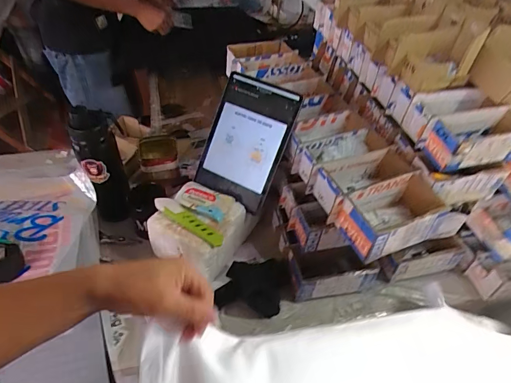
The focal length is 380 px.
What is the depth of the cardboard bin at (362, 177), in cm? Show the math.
Endpoints: (314, 198), (404, 157)
Real span ≈ 18.2 cm
Span in the image = √((404 − 314)² + (198 − 157)²) = 99 px
Depth = focal length × real span / span in the image = 380 × 18.2 / 99 = 69.9 cm
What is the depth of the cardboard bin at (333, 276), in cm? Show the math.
Endpoints: (291, 280), (378, 266)
Real span ≈ 17.2 cm
Span in the image = √((378 − 291)² + (280 − 266)²) = 88 px
Depth = focal length × real span / span in the image = 380 × 17.2 / 88 = 74.3 cm
